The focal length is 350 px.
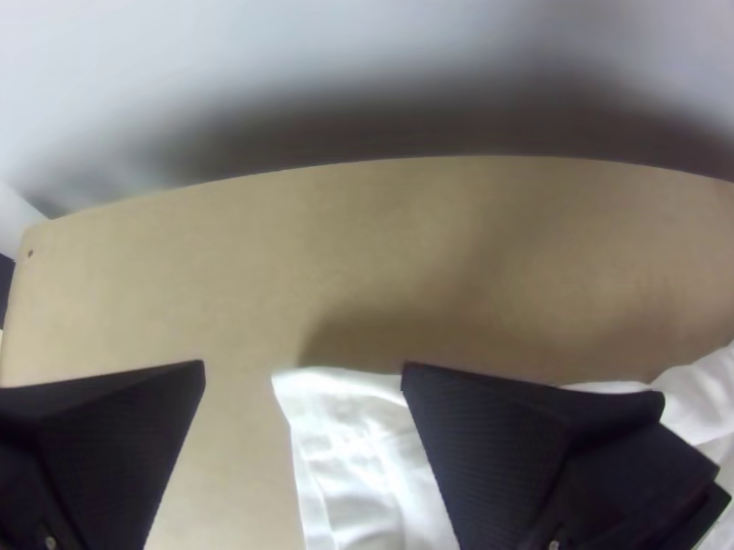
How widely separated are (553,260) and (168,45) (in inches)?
14.87

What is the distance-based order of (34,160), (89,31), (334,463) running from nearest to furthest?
(334,463) → (89,31) → (34,160)

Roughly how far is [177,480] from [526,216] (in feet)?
0.69

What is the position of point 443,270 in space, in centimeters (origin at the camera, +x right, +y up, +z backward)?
(3.4, 0.2, -15.4)

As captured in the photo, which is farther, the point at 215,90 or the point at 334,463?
the point at 215,90

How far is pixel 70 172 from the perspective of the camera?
0.41 m

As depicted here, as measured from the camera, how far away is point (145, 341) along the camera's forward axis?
15.1 cm

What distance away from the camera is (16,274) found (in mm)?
174

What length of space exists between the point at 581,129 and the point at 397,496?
45.0 centimetres

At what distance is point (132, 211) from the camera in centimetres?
17.8

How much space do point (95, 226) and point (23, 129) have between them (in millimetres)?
388

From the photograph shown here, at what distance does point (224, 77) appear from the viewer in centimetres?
31.4

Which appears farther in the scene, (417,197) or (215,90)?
(215,90)

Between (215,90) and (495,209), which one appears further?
(215,90)

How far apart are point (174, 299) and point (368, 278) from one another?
97mm

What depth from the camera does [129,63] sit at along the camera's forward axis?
266mm

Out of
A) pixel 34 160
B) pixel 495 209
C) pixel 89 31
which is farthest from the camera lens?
pixel 34 160

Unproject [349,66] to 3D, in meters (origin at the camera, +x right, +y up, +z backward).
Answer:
(-0.010, 0.212, -0.314)

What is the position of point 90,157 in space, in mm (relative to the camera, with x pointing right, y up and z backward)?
(-410, 187, -390)

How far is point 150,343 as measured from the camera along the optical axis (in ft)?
0.49

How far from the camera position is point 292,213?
6.61 inches

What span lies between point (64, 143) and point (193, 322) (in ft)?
1.51

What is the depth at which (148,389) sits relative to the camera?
66 millimetres
